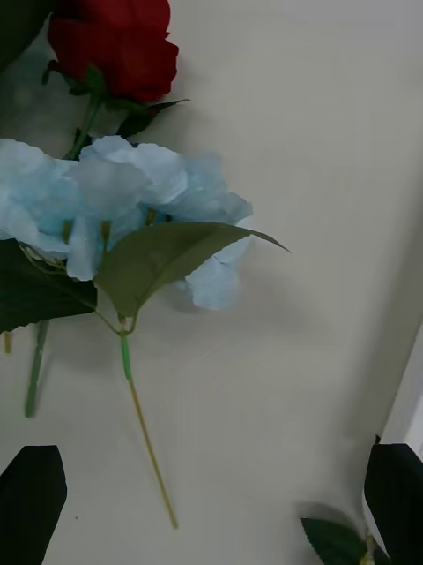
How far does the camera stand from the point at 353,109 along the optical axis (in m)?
0.25

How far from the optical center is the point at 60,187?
15.1 cm

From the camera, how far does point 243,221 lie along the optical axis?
0.26 m

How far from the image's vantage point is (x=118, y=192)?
0.495 feet

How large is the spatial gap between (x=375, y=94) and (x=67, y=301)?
257 mm

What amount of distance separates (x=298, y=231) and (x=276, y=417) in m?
0.14

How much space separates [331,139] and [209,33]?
0.12 meters

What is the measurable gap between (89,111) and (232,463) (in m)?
0.28

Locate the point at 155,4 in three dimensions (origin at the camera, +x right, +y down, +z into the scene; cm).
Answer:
(-3.1, -16.8, 20.7)

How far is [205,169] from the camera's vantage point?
16.9cm

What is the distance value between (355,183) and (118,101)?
0.576 feet

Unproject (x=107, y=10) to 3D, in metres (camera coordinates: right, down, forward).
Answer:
(-0.056, -0.154, 0.193)

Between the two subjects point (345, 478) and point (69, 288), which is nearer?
point (69, 288)

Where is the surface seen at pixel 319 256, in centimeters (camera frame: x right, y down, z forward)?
(8.3, -2.0, 25.7)

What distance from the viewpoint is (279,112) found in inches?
9.90

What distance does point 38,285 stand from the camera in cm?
21.3

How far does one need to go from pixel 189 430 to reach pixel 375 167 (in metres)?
0.24

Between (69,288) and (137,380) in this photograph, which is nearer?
(69,288)

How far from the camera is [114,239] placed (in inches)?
6.77

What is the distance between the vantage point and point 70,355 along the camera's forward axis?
0.27 meters
